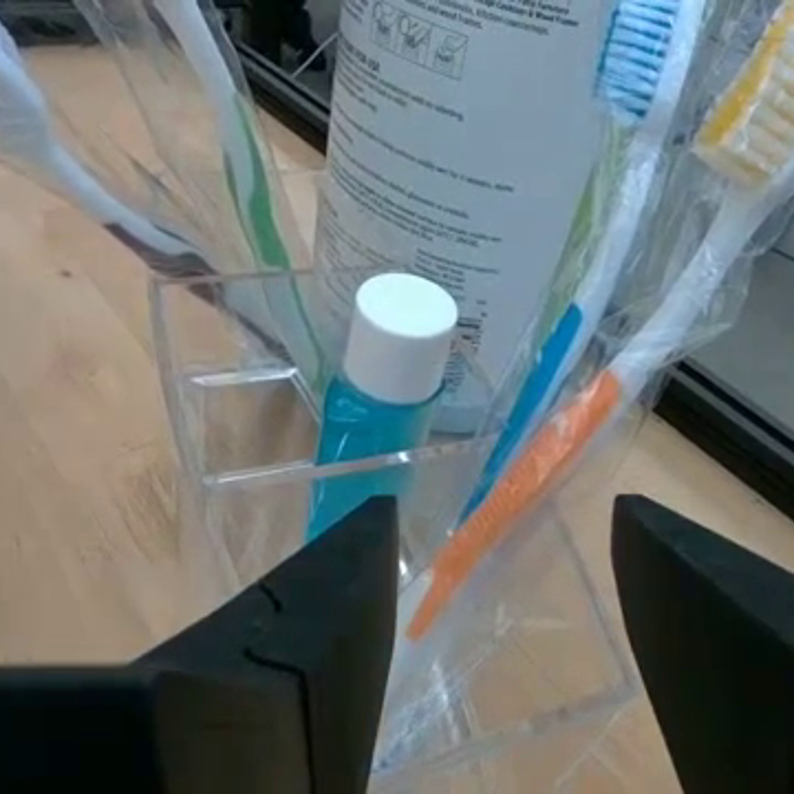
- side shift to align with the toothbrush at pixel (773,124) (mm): 44 right
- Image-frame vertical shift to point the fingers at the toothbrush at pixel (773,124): up
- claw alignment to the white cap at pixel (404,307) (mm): 17 left / 21 up
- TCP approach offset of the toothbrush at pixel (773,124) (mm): 27
